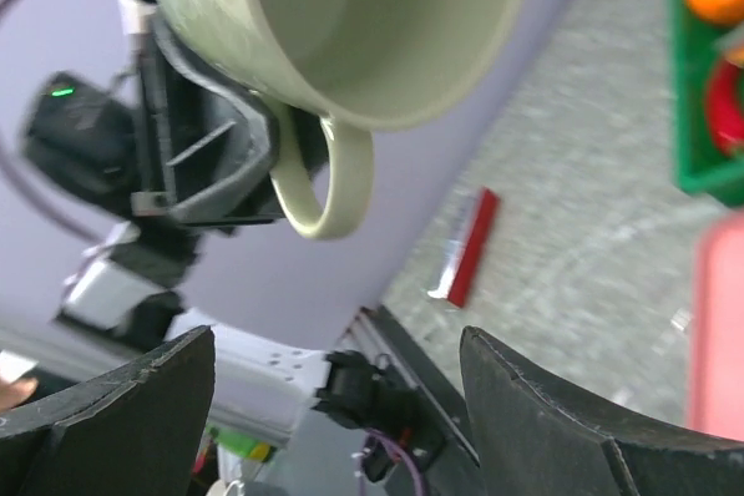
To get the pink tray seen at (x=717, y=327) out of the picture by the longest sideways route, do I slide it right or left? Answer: left
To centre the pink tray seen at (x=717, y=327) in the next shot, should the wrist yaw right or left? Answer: right
